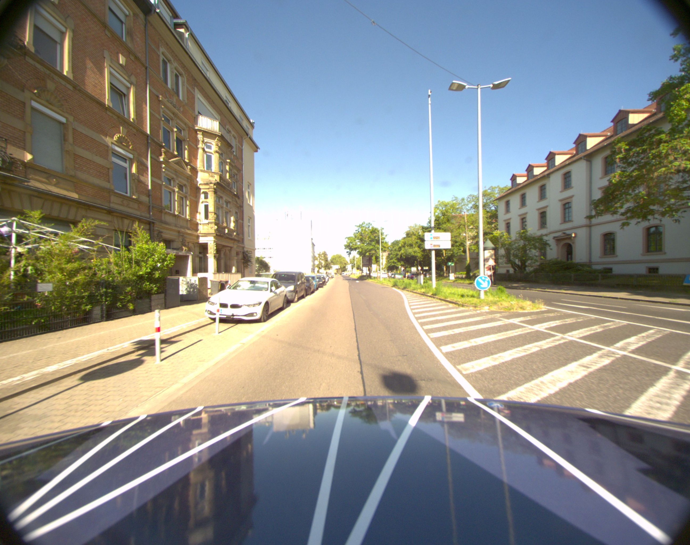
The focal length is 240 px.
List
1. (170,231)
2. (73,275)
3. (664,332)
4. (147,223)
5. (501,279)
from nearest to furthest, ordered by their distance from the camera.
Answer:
1. (664,332)
2. (73,275)
3. (147,223)
4. (170,231)
5. (501,279)

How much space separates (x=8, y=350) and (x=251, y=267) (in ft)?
70.9

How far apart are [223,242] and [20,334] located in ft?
44.5

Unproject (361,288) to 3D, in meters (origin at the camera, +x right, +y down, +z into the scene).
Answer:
(1.62, 1.35, 25.30)

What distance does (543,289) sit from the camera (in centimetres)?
2027

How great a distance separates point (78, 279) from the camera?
6775 mm

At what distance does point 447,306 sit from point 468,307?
1313 mm

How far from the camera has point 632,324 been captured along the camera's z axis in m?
7.02

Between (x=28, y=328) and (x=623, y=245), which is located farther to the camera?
(x=623, y=245)

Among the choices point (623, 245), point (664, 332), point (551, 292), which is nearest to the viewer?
point (664, 332)

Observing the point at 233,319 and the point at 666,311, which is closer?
the point at 233,319

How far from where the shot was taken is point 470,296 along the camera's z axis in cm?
1148

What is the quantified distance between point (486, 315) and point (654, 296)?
13685 millimetres

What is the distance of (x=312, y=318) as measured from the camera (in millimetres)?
9258

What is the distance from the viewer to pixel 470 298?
11156 millimetres

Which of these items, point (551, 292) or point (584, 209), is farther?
point (584, 209)

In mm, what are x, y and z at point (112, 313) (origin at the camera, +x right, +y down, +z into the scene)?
(-7726, 1257, 8011)

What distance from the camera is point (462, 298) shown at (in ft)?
37.2

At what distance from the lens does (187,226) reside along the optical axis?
16065mm

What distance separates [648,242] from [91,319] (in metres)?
36.6

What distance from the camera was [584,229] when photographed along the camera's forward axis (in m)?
25.7

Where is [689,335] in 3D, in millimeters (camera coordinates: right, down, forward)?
(8282, 1445, 5851)

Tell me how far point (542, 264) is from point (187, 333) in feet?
110
